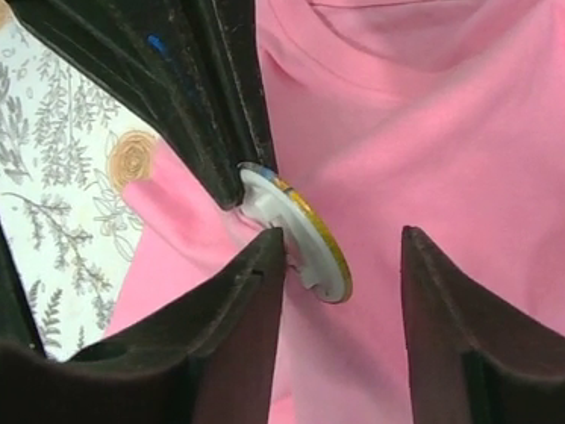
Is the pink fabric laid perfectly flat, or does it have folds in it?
It has folds in it.
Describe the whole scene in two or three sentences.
A small round badge-like object with a white side and a yellowish rim is tilted against pink fabric, with a dark gripper touching its upper end. More dark, blurry finger shapes reach in from the bottom of the view. A pale surface with a plant-like pattern shows at the left.
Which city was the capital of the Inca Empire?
Cusco
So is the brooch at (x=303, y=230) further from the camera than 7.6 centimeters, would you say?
Yes
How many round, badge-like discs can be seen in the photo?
Just one
